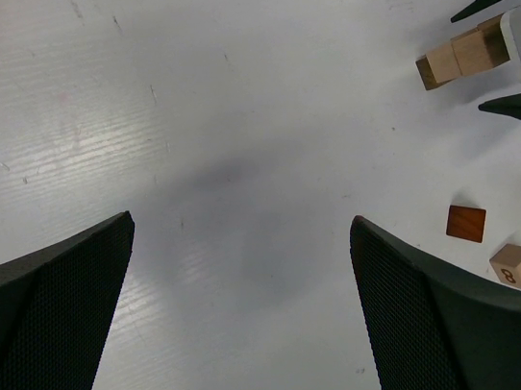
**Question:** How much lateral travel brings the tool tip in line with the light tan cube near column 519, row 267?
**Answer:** 10.0 inches right.

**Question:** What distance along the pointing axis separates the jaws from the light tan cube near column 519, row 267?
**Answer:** Approx. 3.1 inches.

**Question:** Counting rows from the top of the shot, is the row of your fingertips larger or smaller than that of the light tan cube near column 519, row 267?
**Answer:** Smaller.

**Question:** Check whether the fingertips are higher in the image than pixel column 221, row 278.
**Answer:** Yes.

